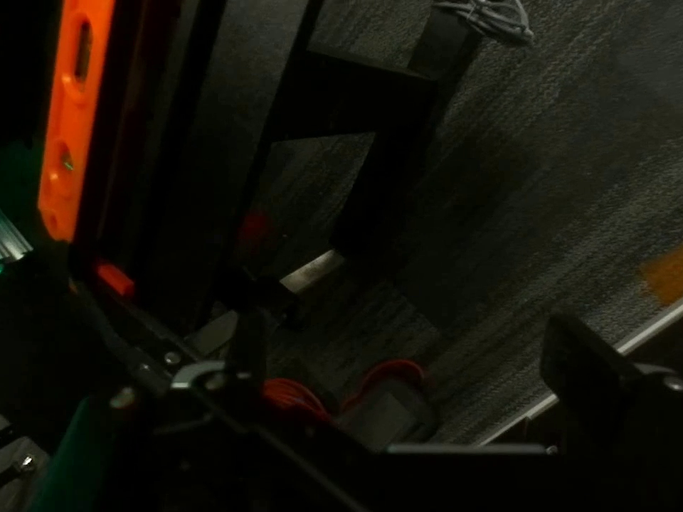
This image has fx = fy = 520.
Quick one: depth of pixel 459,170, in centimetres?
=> 94.7 centimetres
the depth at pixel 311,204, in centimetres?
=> 107.2 centimetres
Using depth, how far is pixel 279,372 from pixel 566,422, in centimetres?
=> 68.5 centimetres
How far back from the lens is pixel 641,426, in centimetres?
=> 9.7 centimetres
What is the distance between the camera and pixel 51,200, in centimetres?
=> 27.0 centimetres
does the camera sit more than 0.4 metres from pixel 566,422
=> yes
